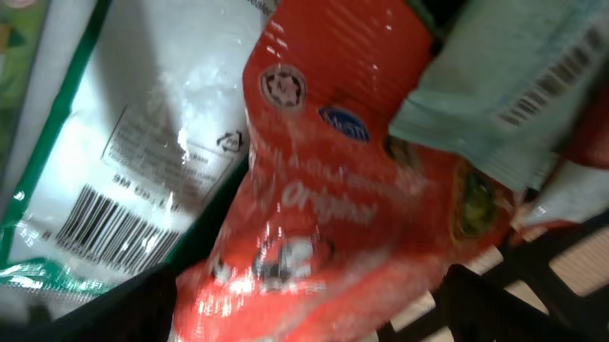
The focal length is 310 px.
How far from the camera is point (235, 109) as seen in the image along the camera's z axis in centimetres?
8.8

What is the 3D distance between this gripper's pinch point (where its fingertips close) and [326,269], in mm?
19

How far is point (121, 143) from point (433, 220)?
3.70 inches

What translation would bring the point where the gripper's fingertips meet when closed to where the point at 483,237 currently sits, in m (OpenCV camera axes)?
(0.057, -0.013, 0.002)

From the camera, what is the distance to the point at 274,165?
0.069 m

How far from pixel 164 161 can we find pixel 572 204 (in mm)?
127

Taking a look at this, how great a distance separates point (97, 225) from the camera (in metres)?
0.108

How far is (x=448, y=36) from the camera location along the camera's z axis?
0.073m

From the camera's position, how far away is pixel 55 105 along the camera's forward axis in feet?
0.286

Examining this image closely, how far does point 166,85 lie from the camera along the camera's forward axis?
8.3cm

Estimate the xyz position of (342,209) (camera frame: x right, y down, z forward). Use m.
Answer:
(0.008, 0.009, 0.074)

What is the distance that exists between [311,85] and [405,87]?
2.4 cm

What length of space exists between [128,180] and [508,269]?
144 mm

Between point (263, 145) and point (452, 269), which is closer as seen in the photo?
point (263, 145)

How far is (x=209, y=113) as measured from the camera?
8.8 centimetres

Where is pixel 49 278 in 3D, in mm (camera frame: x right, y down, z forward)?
(-107, 44, 126)

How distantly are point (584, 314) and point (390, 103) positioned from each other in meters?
0.100

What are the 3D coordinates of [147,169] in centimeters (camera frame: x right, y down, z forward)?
(-5.0, -0.1, 9.7)

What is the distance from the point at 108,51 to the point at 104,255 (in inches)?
3.03

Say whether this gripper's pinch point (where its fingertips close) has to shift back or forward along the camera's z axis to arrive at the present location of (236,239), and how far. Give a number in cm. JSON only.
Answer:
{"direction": "back", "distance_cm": 2.2}

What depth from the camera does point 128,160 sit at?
95 mm

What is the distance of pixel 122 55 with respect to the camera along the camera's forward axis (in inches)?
3.12

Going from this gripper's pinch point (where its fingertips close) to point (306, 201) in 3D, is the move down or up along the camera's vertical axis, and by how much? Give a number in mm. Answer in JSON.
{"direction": "up", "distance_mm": 27}

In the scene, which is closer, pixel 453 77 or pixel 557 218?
pixel 453 77
